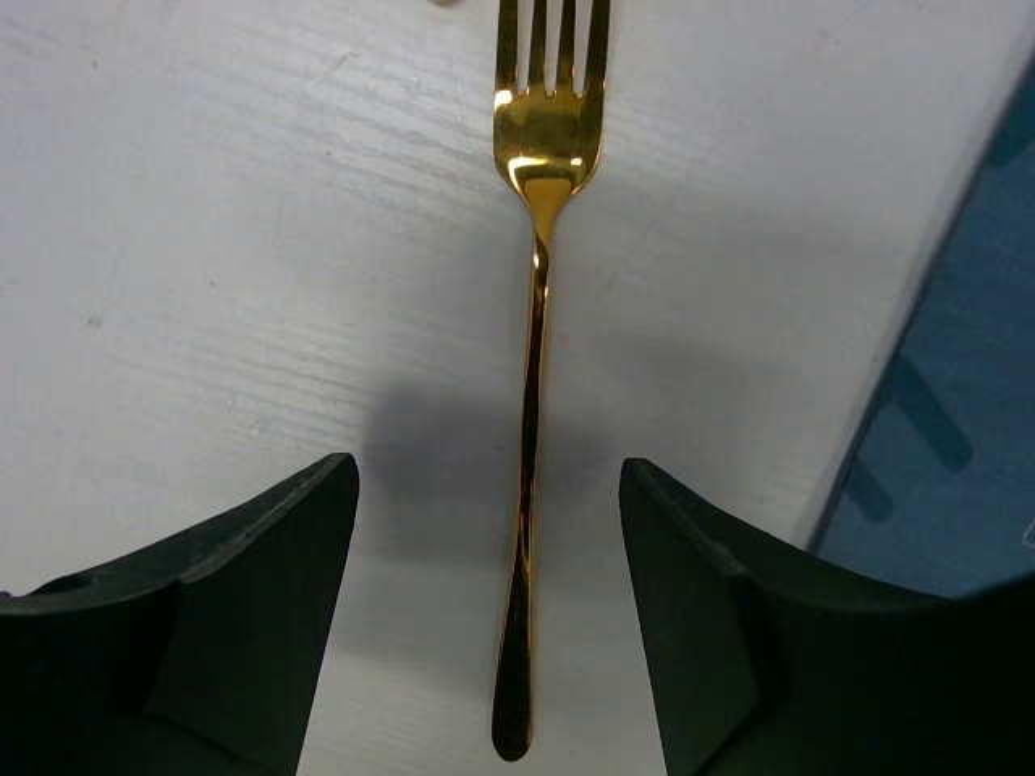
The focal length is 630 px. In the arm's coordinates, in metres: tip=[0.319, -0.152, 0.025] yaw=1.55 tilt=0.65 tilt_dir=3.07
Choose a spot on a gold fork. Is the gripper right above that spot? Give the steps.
Gold fork: pixel (544, 128)
Where the gripper would land: (487, 457)
Offset right in the image ~ 0.012 m
Offset up in the image ~ 0.076 m
Image right, in the arm's axes = (cos(yaw), sin(yaw)) = (cos(1.55), sin(1.55)) = (0.021, 1.000)
Image up, in the arm's axes = (-sin(yaw), cos(yaw)) = (-1.000, 0.021)
Move = offset right * image right + offset up * image up = 0.012 * (0.021, 1.000) + 0.076 * (-1.000, 0.021) = (-0.076, 0.014) m
Target = tip + move = (0.319, -0.152) + (-0.076, 0.014) = (0.243, -0.138) m
Length of the move = sqrt((-0.076)**2 + 0.014**2) = 0.077 m
Lined up (within 0.02 m)? 0.077 >= 0.02, so no
